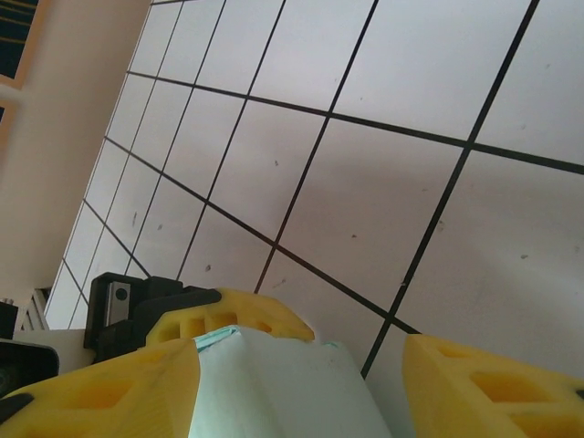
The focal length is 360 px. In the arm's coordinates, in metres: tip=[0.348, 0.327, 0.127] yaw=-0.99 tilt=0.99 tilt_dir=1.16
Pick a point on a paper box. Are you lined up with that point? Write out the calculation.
Paper box: pixel (283, 383)
Where the gripper would land, going straight down: (447, 346)
Gap right in the picture ~ -0.020 m
Gap up in the picture ~ -0.009 m
Picture right, in the arm's axes = (cos(yaw), sin(yaw)) = (cos(-0.99), sin(-0.99)) = (0.549, -0.836)
Picture up, in the arm's axes = (-sin(yaw), cos(yaw)) = (0.836, 0.549)
Move = gap right * picture right + gap up * picture up = -0.020 * (0.549, -0.836) + (-0.009) * (0.836, 0.549) = (-0.019, 0.012) m
Goal = tip + move = (0.348, 0.327) + (-0.019, 0.012) = (0.329, 0.339) m
Length of the move = sqrt((-0.019)**2 + 0.012**2) = 0.022 m
Lined up (within 0.02 m)? 0.022 >= 0.02, so no
